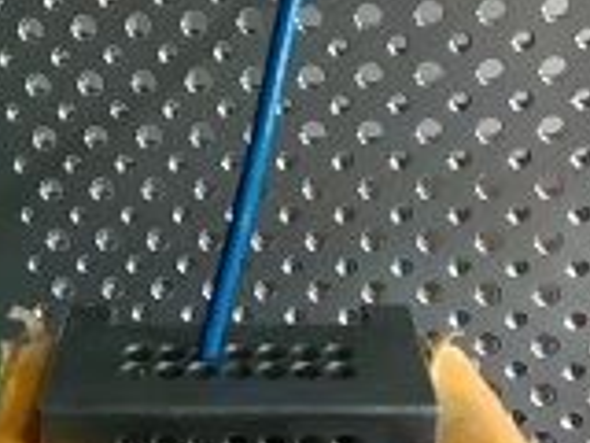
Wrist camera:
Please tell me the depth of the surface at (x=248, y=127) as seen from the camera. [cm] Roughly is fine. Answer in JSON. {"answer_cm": 39}
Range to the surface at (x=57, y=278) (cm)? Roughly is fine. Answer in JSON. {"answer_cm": 42}
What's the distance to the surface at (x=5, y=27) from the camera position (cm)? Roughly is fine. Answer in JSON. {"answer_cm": 39}
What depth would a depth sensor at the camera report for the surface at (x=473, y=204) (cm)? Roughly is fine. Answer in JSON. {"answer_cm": 39}
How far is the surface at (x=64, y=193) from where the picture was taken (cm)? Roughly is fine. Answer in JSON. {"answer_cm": 41}
